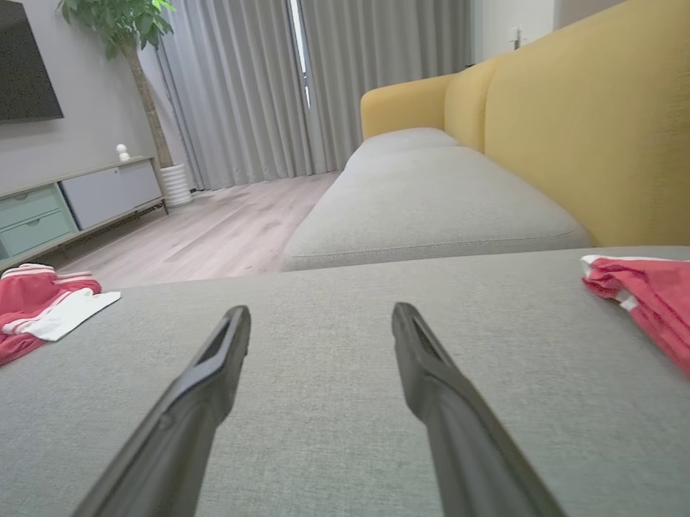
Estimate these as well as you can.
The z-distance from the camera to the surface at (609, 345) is 26.3 centimeters.
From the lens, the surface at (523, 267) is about 40.4 centimeters away.
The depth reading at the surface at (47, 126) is 231.0 centimeters.
